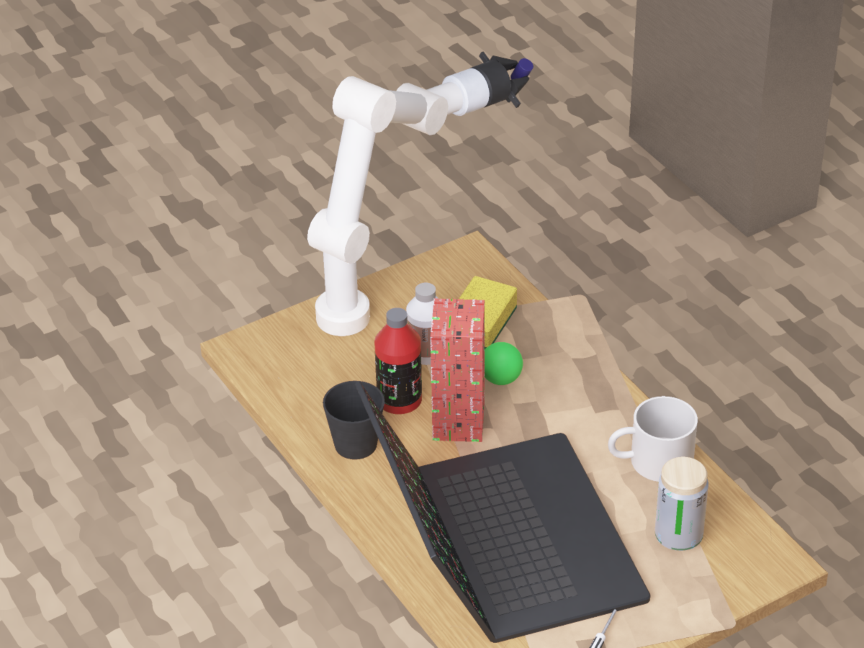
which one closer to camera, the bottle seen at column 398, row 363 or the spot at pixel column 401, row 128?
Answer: bottle seen at column 398, row 363
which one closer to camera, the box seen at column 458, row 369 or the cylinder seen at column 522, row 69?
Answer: box
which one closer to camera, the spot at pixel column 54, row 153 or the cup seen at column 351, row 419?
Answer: cup seen at column 351, row 419
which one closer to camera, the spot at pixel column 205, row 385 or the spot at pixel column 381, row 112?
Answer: spot at pixel column 381, row 112
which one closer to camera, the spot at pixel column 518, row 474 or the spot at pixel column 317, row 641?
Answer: spot at pixel column 518, row 474
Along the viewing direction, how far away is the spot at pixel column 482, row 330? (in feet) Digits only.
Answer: 9.7
